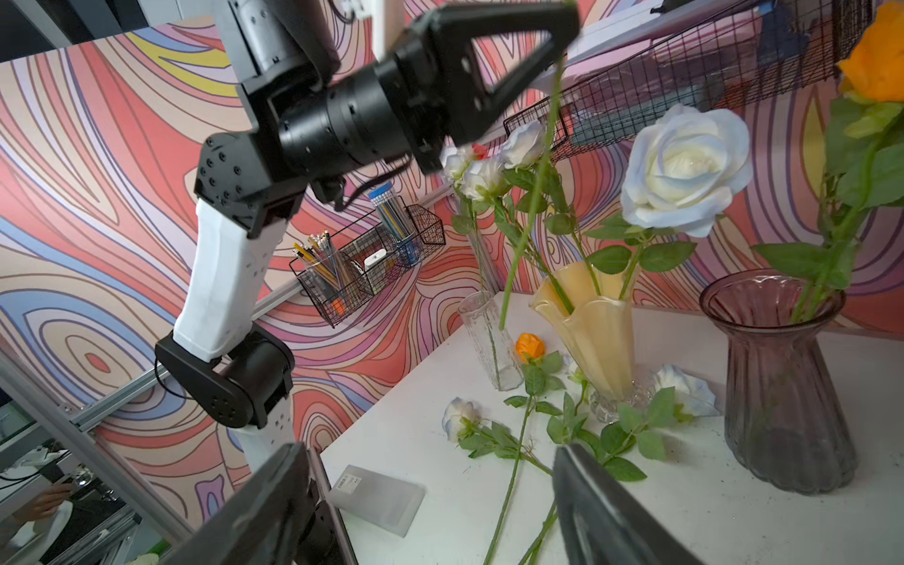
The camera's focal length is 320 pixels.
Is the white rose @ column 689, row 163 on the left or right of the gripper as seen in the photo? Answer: right
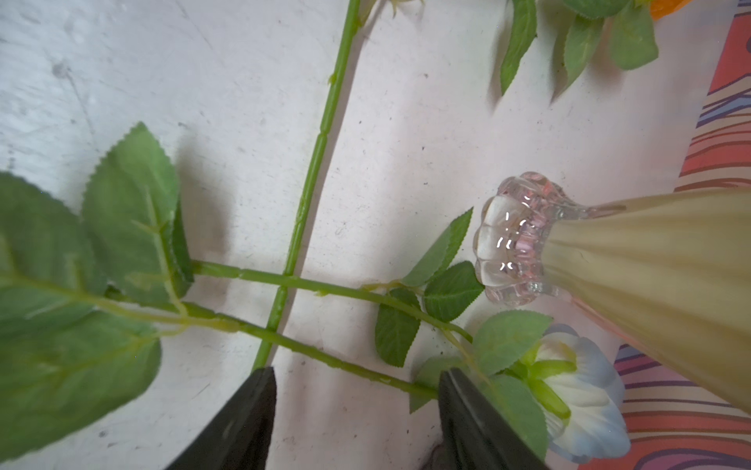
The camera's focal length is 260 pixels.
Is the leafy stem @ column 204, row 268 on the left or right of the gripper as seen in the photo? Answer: left
